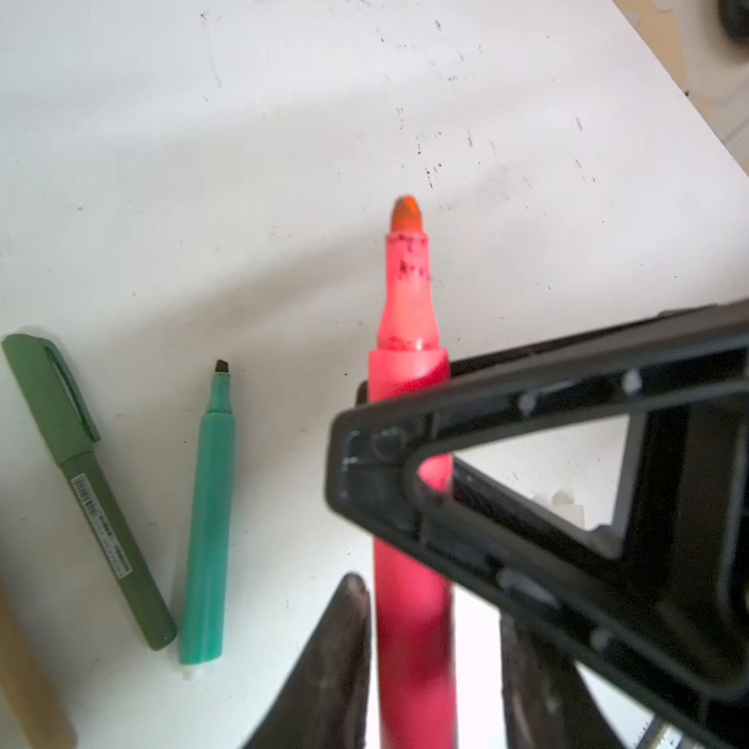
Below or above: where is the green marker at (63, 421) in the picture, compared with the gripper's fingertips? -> above
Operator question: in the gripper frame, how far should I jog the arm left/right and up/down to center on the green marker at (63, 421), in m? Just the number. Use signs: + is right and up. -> (-0.154, -0.023)
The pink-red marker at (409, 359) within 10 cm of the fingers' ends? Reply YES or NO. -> YES
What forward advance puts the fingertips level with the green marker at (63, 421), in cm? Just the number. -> 9.0
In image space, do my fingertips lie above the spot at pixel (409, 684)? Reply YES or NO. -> YES
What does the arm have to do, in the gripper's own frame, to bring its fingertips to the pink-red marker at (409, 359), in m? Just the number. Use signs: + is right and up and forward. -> (-0.005, 0.049, 0.009)
